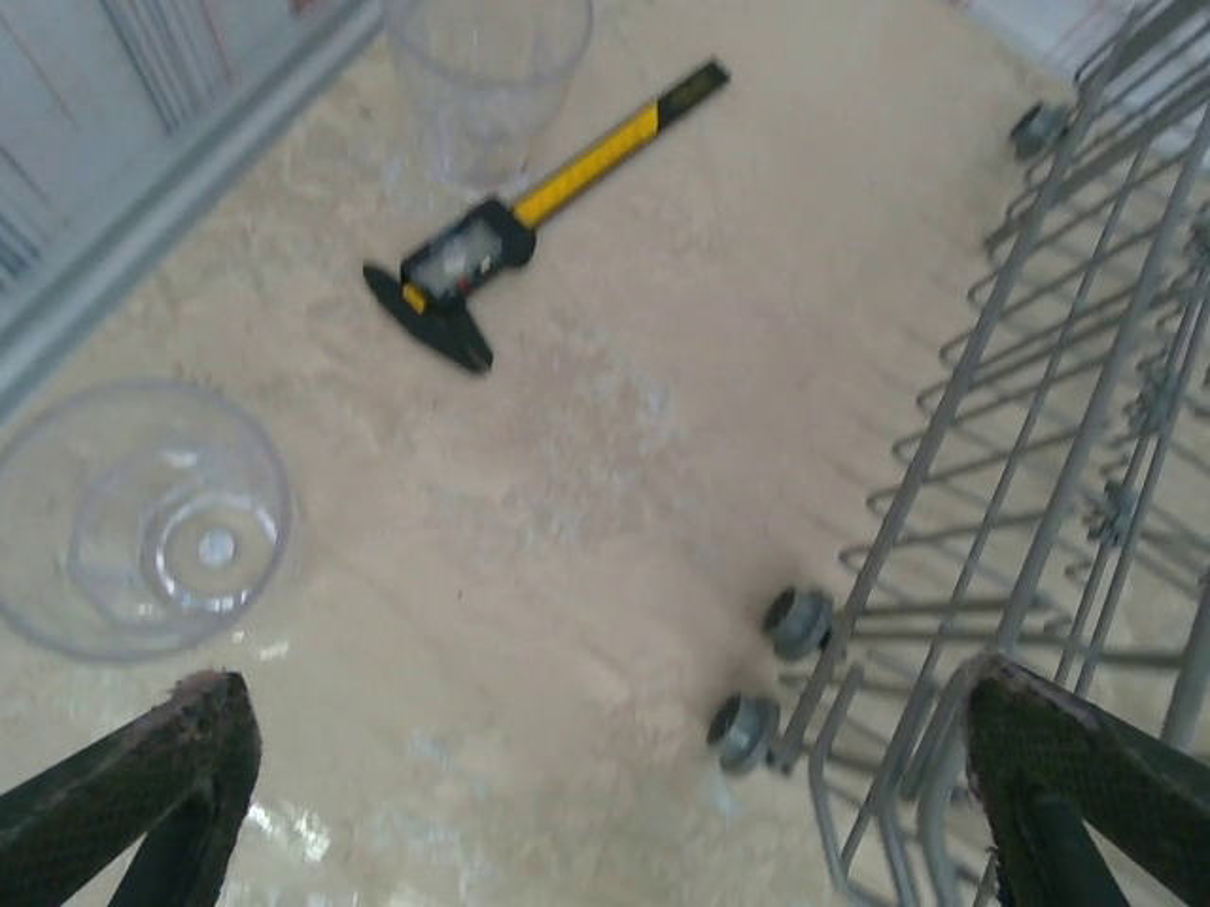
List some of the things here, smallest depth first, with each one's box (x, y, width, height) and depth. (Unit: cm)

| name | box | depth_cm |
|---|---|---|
| gray dish rack | [709, 0, 501, 907] | 20.0 |
| clear plastic cup | [382, 0, 212, 200] | 28.3 |
| clear plastic cup | [0, 380, 291, 281] | 29.1 |
| yellow black digital caliper | [363, 60, 367, 314] | 32.9 |

